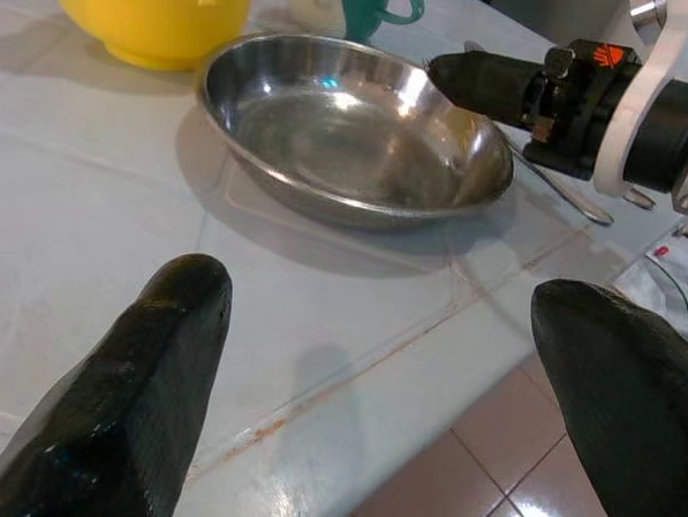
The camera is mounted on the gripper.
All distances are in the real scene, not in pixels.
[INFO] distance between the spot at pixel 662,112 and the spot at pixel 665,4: 1.9 inches
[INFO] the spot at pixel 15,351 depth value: 5.6 inches
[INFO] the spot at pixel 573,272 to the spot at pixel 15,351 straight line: 9.6 inches
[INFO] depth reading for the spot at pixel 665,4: 7.6 inches
